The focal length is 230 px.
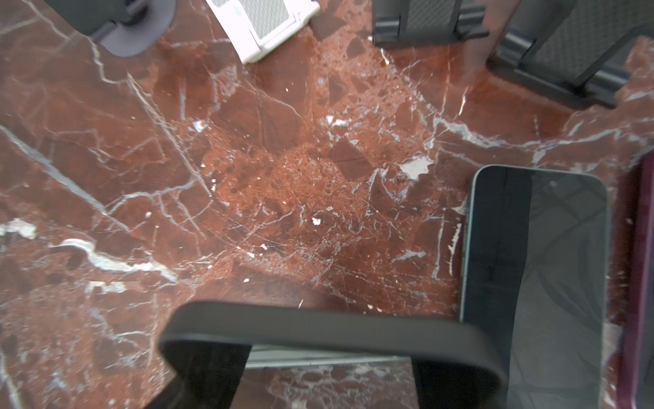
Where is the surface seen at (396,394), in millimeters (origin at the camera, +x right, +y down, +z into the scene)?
(49, 109, 142)

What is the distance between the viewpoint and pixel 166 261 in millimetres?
179

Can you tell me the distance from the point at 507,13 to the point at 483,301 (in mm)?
188

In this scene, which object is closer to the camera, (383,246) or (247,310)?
(247,310)

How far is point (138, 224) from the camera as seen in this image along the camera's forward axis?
188 mm

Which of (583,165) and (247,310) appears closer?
(247,310)

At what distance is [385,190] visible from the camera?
0.530ft

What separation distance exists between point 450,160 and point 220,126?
0.176m

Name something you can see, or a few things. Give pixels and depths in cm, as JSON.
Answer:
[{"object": "black phone", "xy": [527, 286], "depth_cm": 13.6}]

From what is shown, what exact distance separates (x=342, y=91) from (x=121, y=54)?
21.0 centimetres

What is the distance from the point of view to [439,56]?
16.8 cm

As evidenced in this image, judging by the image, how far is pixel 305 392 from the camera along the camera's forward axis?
0.497 feet

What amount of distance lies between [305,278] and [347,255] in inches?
1.32

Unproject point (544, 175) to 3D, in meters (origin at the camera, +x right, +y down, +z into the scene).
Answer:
(0.138, -0.018, 0.141)

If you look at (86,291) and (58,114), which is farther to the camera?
(58,114)

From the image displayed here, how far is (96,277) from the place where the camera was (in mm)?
187

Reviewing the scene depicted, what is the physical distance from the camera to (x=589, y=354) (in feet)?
0.420

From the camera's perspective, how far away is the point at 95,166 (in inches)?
7.95
